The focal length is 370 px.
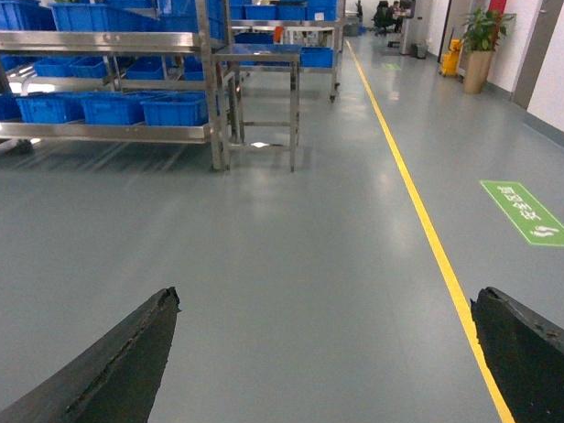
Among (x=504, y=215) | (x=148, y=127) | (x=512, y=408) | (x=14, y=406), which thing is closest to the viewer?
(x=14, y=406)

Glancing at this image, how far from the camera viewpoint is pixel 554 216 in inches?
81.92

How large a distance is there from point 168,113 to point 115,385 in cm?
248.9

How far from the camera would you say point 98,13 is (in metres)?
2.15

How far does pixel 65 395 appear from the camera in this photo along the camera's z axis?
0.209ft

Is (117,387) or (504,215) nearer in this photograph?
(117,387)

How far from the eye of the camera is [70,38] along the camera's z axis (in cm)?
216.5

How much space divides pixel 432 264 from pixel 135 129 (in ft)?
6.43

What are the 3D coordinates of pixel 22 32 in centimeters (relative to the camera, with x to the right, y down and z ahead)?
(-150.8, -104.3, 217.8)

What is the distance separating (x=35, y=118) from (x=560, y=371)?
3.03 meters

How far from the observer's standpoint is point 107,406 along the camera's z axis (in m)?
0.07

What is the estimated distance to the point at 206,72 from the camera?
90.04 inches

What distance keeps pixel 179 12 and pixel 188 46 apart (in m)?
0.57

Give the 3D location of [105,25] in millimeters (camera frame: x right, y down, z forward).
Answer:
(-1027, -1089, 2168)

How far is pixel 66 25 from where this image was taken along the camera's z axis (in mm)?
2189

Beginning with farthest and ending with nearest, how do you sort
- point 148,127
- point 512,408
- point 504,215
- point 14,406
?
point 148,127 → point 504,215 → point 512,408 → point 14,406

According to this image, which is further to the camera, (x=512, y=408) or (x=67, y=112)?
(x=67, y=112)

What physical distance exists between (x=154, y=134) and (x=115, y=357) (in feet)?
8.28

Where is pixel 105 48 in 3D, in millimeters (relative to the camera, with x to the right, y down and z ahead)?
(-1026, -954, 2165)

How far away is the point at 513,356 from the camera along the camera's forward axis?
8.3 centimetres

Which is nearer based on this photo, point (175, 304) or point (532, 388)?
point (532, 388)

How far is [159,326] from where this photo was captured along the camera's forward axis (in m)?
0.09
